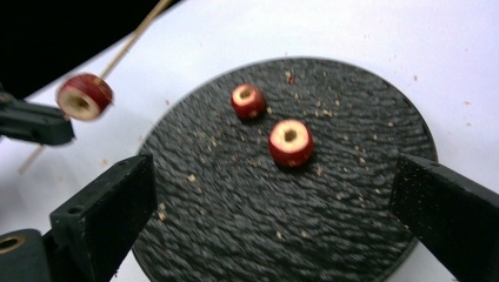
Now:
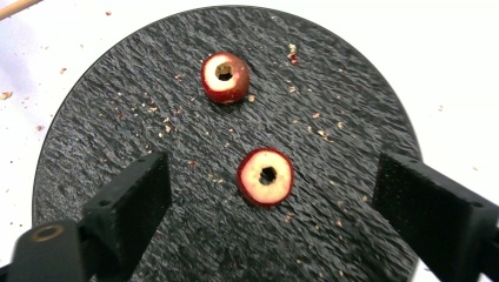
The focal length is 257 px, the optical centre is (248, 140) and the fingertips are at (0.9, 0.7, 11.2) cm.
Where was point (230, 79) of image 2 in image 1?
[250, 95]
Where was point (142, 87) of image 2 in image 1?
[192, 129]
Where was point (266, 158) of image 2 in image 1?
[285, 125]
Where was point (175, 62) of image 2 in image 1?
[213, 110]
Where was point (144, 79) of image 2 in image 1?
[192, 124]
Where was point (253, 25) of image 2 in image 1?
[259, 73]
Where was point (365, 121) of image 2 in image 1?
[356, 95]
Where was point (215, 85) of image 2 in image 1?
[241, 102]
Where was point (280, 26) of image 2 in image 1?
[277, 67]
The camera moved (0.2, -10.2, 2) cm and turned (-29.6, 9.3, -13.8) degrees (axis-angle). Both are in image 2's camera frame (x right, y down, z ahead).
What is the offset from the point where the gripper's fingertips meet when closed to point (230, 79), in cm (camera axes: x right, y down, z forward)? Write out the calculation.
Same point in image 1: (250, 95)
Lens distortion: small
Corrected for the turn = (250, 95) rotated by (29.6, -9.3, 13.8) degrees = (235, -76)
Parallax in y = -76 - 79 = -155 px
Pixels from centre = -76 - 140 = -216 px
Depth = (focal length * move down - pixels from centre * move ahead) / parallax = (257 * (-10.2) - (-216) * 2) / (-155) = (-2621.4 - (-432)) / (-155) = -2189.4 / (-155) = 14.1 cm
Right of the camera = (x - centre x) * depth / focal length = (230 - 248) * 14.1 / 257 = -1.0 cm
Down from the camera = (y - centre y) * depth / focal length = (79 - 140) * 14.1 / 257 = -3.3 cm
From the fingertips = (right, down, depth) - fingertips = (-1.0, -3.3, 14.1) - (0.9, 0.7, 11.2) = (-1.9, -4.0, 2.9) cm
Would the fingertips close on that exact spot? no
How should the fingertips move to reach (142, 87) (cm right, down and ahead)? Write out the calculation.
Same point in image 1: (192, 129)
Lens distortion: small
Corrected for the turn = (192, 129) rotated by (29.6, -9.3, 13.8) degrees = (154, -49)
Parallax in y = -49 - 87 = -136 px
Pixels from centre = -49 - 140 = -189 px
Depth = (focal length * move down - pixels from centre * move ahead) / parallax = (257 * (-10.2) - (-189) * 2) / (-136) = (-2621.4 - (-378)) / (-136) = -2243.4 / (-136) = 16.5 cm
Right of the camera = (x - centre x) * depth / focal length = (142 - 248) * 16.5 / 257 = -6.8 cm
Down from the camera = (y - centre y) * depth / focal length = (87 - 140) * 16.5 / 257 = -3.4 cm
From the fingertips = (right, down, depth) - fingertips = (-6.8, -3.4, 16.5) - (0.9, 0.7, 11.2) = (-7.7, -4.1, 5.3) cm
Would the fingertips close on that exact spot? no
